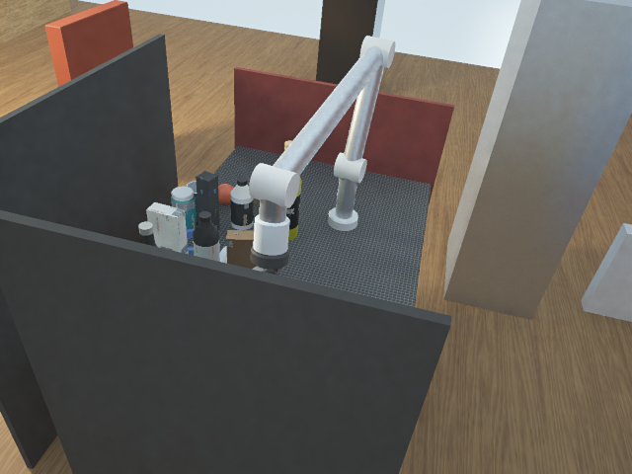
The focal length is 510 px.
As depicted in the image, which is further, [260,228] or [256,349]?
[260,228]

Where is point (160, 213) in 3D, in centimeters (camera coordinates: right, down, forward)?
(-39.7, -5.9, 130.4)

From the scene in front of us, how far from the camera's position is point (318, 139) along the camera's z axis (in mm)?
1100

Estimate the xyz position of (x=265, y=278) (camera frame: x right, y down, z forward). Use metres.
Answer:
(-0.075, 0.062, 0.757)

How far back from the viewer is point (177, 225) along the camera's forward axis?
131.0 cm

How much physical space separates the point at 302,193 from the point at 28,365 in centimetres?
97.6

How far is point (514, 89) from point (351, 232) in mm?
786

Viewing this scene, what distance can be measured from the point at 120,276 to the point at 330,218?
2.773 ft

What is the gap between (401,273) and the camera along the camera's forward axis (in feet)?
4.745

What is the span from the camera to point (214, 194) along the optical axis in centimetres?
144.1

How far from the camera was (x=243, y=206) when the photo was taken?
1493 mm

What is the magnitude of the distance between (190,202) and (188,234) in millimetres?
97

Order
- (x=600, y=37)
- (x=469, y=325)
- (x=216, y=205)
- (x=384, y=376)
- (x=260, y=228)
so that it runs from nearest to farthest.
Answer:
(x=384, y=376) → (x=260, y=228) → (x=216, y=205) → (x=600, y=37) → (x=469, y=325)

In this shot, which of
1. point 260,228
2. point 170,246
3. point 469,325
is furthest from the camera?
point 469,325

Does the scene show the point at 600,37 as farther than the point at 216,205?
Yes

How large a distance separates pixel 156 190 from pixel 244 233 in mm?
905

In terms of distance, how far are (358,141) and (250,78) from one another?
57.6 centimetres

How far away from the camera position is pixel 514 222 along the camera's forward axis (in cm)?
205.9

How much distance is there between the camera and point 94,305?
88.6 cm

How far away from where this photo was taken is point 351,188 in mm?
1508

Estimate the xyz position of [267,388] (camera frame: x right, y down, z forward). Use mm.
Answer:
(-86, 267, 901)

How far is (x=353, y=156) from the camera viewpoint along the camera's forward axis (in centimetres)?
145.9

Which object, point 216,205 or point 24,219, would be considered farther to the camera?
point 216,205
